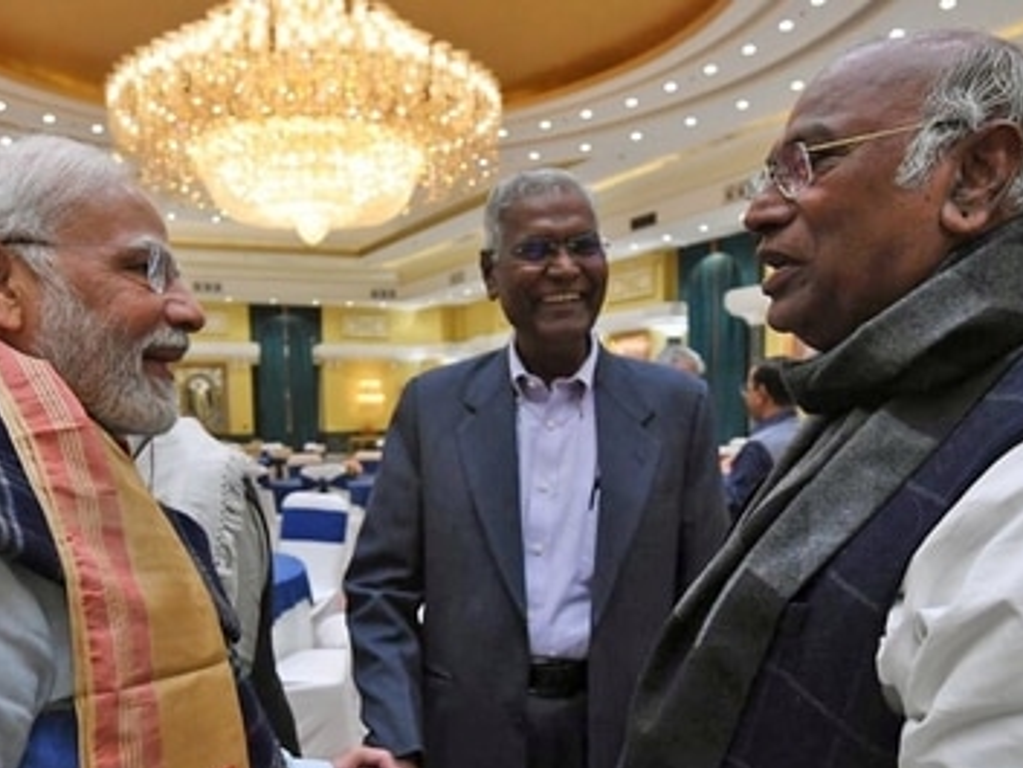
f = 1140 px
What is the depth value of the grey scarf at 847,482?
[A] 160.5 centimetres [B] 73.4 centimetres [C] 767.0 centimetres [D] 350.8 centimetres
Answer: [B] 73.4 centimetres
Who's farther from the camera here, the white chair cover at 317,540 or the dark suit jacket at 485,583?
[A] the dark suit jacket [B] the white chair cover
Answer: [B] the white chair cover
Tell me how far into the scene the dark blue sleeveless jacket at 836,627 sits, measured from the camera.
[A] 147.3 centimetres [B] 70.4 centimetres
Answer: [B] 70.4 centimetres
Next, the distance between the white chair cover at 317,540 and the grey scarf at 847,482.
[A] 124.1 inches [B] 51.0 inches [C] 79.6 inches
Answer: [A] 124.1 inches
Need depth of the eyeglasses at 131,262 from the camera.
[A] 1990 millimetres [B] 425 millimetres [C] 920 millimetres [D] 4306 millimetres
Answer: [C] 920 millimetres
